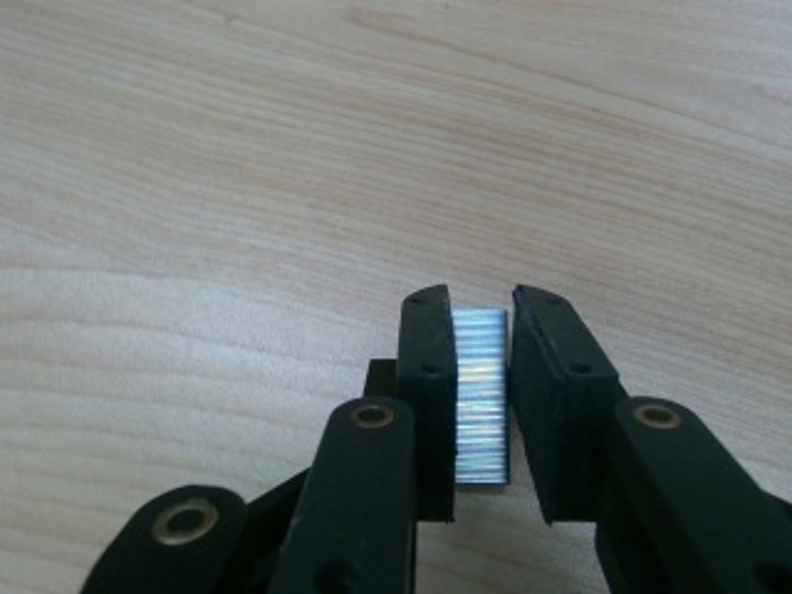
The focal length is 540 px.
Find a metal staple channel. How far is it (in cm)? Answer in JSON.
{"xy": [481, 325], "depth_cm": 9.7}
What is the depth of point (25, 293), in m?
0.13
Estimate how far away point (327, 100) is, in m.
0.15
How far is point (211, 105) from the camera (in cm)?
15.0
